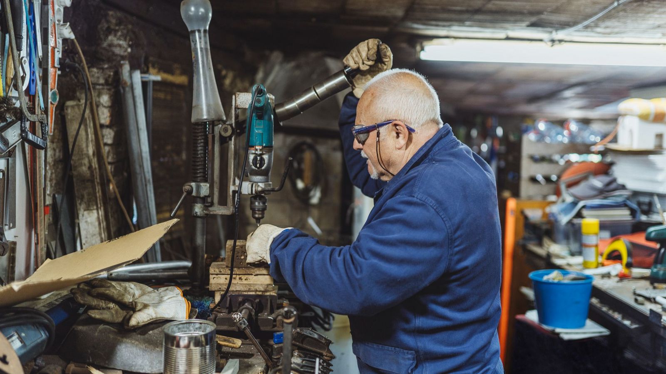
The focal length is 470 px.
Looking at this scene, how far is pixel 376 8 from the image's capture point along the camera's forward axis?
11.3ft

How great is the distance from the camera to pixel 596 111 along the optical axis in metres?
9.27

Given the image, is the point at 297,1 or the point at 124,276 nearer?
the point at 124,276

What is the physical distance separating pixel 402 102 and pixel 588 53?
11.2 feet

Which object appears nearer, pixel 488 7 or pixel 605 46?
pixel 488 7

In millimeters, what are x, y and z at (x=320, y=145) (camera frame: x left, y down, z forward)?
(135, -460, 5117)

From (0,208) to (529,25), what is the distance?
3647 millimetres

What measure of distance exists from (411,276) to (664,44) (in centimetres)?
402

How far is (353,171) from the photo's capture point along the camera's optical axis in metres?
2.17

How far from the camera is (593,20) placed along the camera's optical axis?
346 cm

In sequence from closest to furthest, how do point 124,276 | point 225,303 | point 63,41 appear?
point 225,303 < point 124,276 < point 63,41

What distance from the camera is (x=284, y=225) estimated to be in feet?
16.6

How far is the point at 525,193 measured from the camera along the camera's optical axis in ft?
17.0

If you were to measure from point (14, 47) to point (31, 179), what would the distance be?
0.54 meters

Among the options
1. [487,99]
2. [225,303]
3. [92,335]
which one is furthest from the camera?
[487,99]

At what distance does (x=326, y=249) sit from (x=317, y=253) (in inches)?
1.2

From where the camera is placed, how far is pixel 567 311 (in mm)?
2865

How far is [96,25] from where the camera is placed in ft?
9.12

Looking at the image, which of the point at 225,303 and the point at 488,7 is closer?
the point at 225,303

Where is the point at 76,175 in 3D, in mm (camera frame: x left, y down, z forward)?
(1397, -60, 2539)

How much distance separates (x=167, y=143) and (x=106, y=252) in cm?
207

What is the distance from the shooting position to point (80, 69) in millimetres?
2318

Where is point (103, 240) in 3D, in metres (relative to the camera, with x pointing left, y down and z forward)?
(1.27, 0.30, 2.58)
